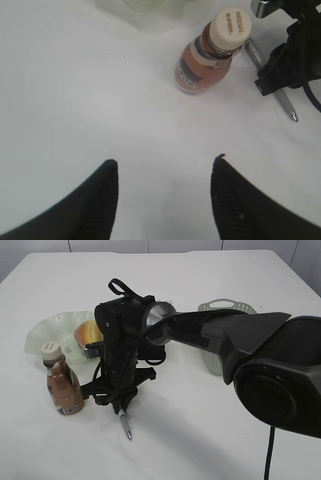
Between the coffee bottle @ (208, 60) and the point at (61, 40), the one closer to the camera is the coffee bottle @ (208, 60).
In camera coordinates, the point at (35, 39) has a depth of 13.9 inches.
Looking at the point at (152, 138) and the point at (270, 202), the one further back is the point at (152, 138).
The coffee bottle @ (208, 60) and the point at (118, 152) are 7.2 inches apart.
Relative to the camera, the point at (118, 152) sits at a depth of 13.6 inches.
The photo places the point at (137, 157) at a depth of 13.6 inches.
